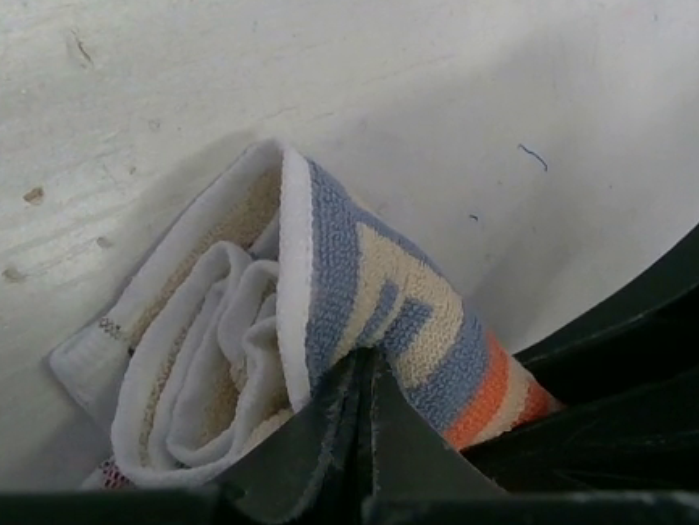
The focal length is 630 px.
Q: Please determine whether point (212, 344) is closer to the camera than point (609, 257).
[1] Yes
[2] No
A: [1]
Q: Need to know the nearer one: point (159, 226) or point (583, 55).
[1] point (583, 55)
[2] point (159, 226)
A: [2]
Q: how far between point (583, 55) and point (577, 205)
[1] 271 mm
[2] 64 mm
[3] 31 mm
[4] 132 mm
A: [2]
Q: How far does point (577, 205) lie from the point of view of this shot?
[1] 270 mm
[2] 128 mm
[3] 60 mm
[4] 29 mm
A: [1]
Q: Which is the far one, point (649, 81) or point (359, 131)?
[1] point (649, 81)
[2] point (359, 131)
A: [1]
